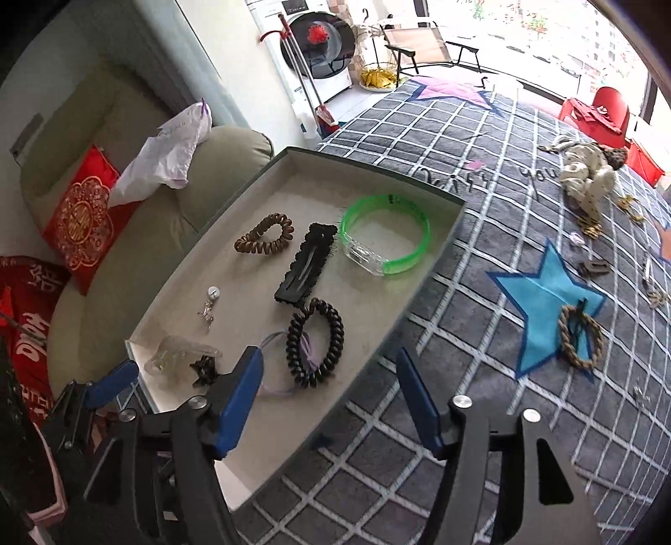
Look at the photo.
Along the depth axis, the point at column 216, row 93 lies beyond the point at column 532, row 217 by 40.8 centimetres.
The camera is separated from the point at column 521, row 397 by 13.4 centimetres.
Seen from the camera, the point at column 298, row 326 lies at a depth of 18.5 centimetres.
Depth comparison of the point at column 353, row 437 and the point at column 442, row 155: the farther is the point at column 442, row 155.
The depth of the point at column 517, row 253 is 18.0 centimetres.
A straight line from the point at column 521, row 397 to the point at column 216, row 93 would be 97.5 centimetres long.
